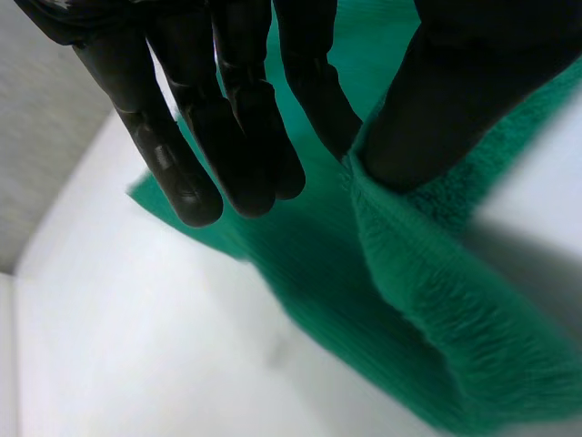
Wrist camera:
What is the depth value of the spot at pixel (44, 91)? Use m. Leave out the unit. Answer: 0.543
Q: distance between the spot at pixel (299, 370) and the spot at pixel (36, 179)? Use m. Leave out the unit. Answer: 0.592
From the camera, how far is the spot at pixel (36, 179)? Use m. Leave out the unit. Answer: 0.581
